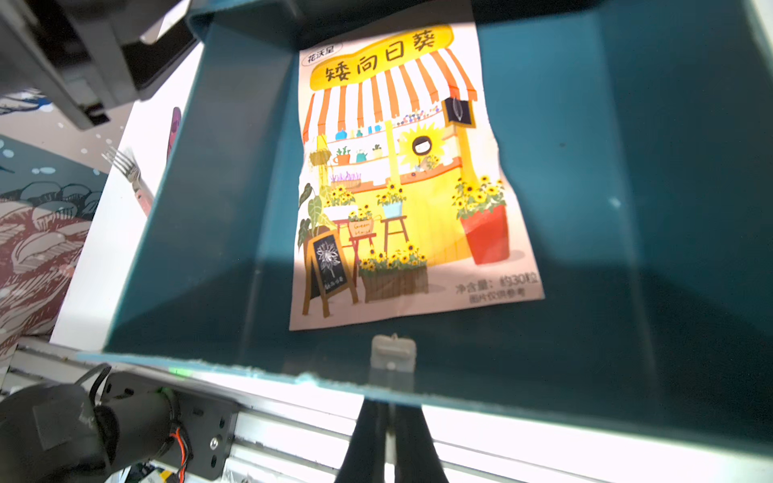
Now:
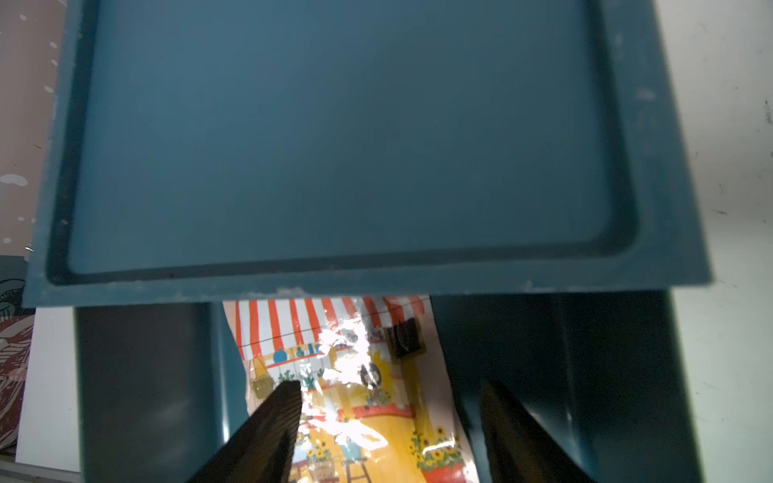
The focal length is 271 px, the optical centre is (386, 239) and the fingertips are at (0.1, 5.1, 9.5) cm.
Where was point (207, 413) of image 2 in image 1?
[260, 198]
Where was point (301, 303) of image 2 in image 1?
[368, 93]
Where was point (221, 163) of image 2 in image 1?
out of view
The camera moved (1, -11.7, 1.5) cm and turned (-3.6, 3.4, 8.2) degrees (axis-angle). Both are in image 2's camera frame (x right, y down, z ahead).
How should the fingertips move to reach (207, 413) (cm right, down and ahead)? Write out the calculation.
Match in image 1: (260, 198)
Lens distortion: small
With the camera's turn undone = (260, 198) rotated by (3.6, -3.4, -8.2) degrees = (233, 199)
Parallax in y = 199 - 413 = -214 px
Pixels from centre = 199 - 239 = -40 px
Depth = (focal length * move down - pixels from centre * move ahead) / parallax = (271 * (-11.7) - (-40) * 1.5) / (-214) = (-3170.7 - (-60)) / (-214) = -3110.7 / (-214) = 14.5 cm
Right of the camera ≈ -9.6 cm
Down from the camera ≈ 8.7 cm
From the fingertips = (right, down, depth) - fingertips = (-9.6, 8.7, 14.5) - (0.1, 5.1, 9.5) = (-9.7, 3.6, 5.0) cm
Would closing now pinch that exact spot? no
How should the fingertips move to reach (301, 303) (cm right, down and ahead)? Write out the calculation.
Match in image 1: (368, 93)
Lens distortion: small
With the camera's turn undone = (368, 93) rotated by (3.6, -3.4, -8.2) degrees = (328, 74)
Parallax in y = 74 - 303 = -229 px
Pixels from centre = 74 - 239 = -165 px
Depth = (focal length * move down - pixels from centre * move ahead) / parallax = (271 * (-11.7) - (-165) * 1.5) / (-229) = (-3170.7 - (-247.5)) / (-229) = -2923.2 / (-229) = 12.8 cm
Right of the camera ≈ -4.0 cm
Down from the camera ≈ 2.8 cm
From the fingertips = (right, down, depth) - fingertips = (-4.0, 2.8, 12.8) - (0.1, 5.1, 9.5) = (-4.1, -2.3, 3.3) cm
Would closing now pinch that exact spot? no
